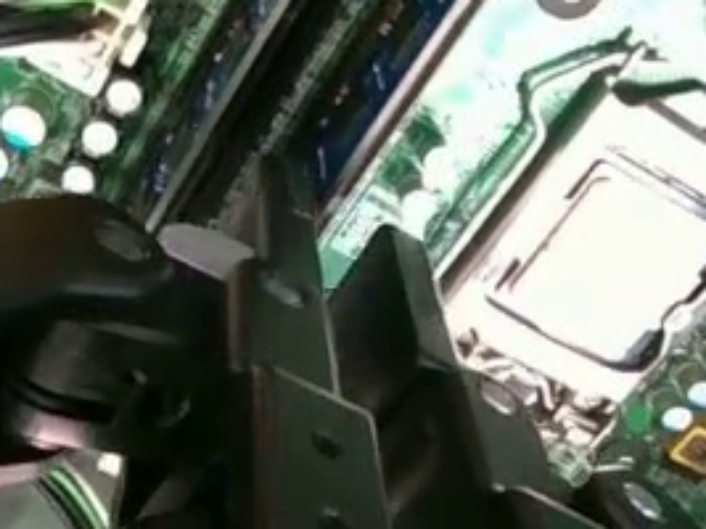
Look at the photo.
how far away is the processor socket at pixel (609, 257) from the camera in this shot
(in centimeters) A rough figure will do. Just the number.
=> 20
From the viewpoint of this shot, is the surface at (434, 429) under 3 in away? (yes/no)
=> No
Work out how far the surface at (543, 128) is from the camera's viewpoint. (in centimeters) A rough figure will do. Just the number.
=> 19
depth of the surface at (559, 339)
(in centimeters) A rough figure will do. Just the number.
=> 21
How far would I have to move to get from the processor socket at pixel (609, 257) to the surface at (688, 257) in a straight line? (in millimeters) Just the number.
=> 15
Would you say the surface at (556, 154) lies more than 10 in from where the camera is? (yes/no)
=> No
